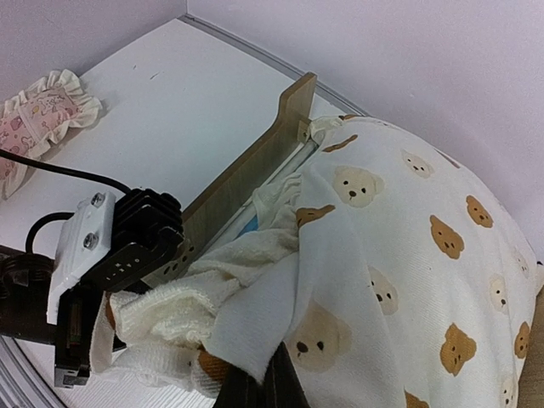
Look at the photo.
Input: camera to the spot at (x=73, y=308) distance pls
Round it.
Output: approx. 13 cm
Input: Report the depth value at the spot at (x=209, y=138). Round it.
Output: approx. 49 cm
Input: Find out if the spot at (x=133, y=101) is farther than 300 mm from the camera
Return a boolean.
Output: true
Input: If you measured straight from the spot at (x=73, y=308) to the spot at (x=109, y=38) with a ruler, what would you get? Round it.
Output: approx. 68 cm
